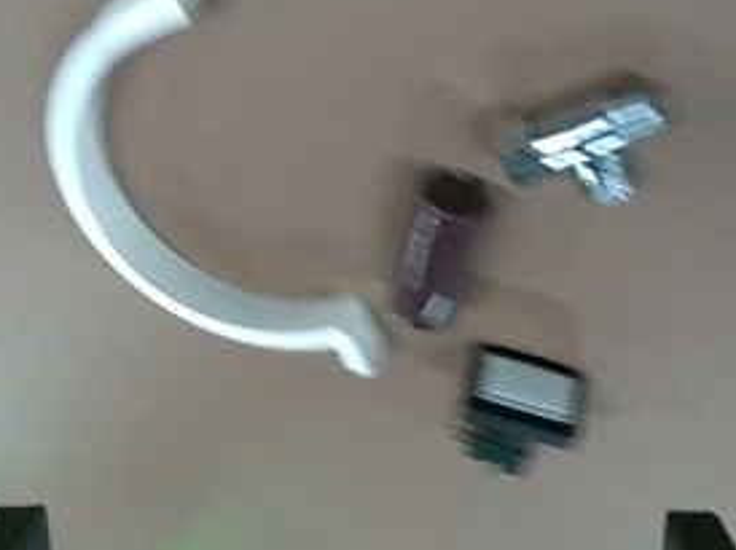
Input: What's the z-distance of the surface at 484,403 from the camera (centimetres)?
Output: 44.0 centimetres
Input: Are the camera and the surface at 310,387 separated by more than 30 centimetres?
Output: yes
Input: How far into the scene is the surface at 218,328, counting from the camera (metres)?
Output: 0.453 metres
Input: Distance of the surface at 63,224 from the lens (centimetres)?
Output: 46.7 centimetres
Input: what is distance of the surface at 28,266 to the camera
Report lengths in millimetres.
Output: 488 millimetres
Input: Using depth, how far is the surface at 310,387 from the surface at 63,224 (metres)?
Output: 0.135 metres
